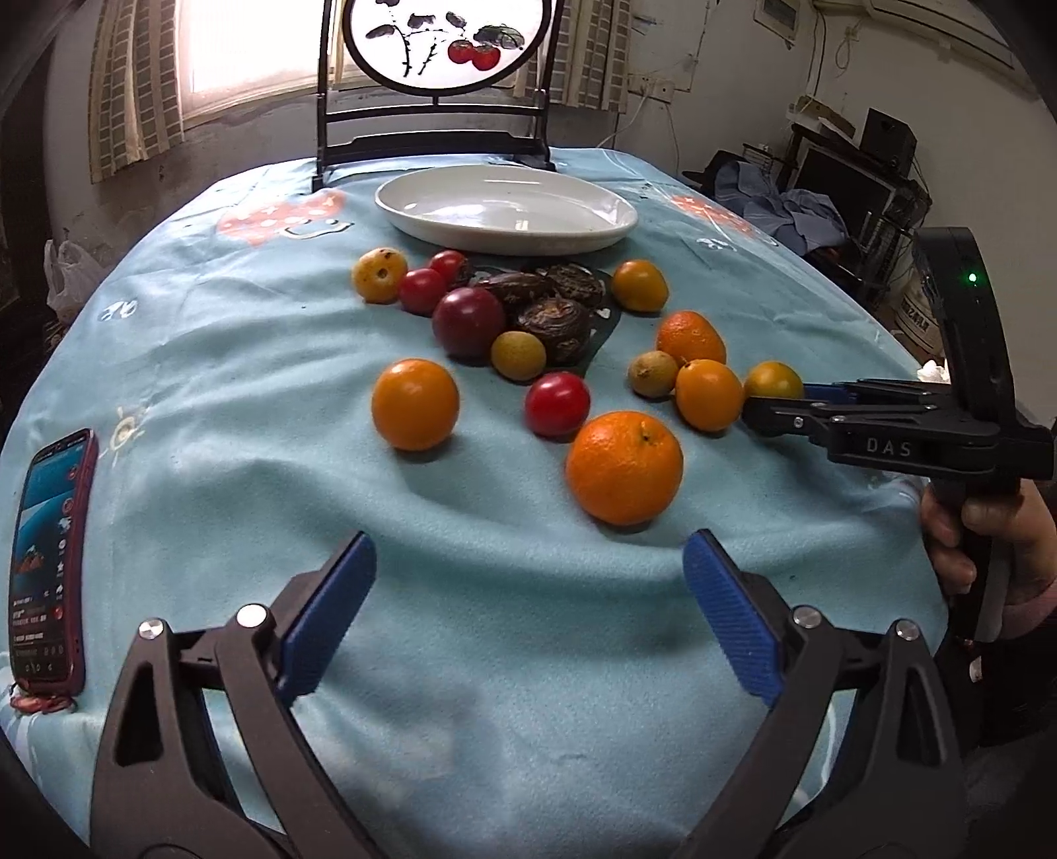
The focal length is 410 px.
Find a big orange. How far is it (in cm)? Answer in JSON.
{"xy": [625, 468], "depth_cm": 13.9}
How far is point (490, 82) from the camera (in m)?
0.446
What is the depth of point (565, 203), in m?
0.424
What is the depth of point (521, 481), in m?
0.169
